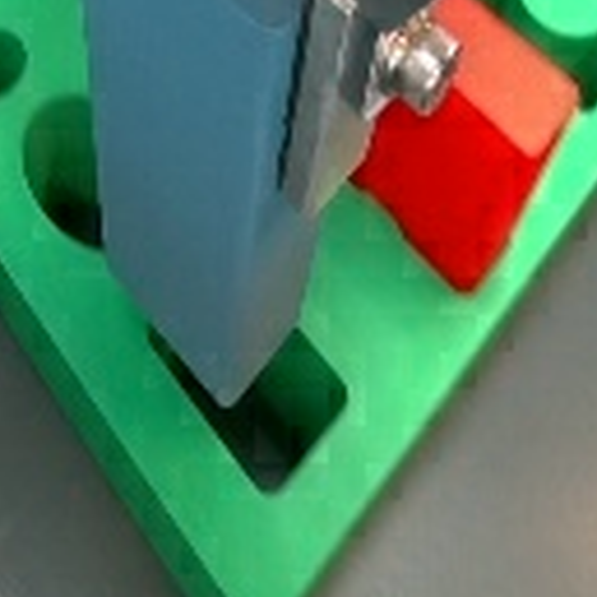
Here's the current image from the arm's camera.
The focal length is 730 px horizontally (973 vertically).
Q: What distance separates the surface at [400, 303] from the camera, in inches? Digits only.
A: 8.9
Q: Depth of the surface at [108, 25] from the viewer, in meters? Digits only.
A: 0.143
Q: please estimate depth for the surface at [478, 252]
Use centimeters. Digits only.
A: 21.6
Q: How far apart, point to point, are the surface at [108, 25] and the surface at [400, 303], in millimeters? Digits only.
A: 115
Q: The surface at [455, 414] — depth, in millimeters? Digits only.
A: 271
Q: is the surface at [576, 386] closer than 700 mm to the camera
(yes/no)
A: Yes
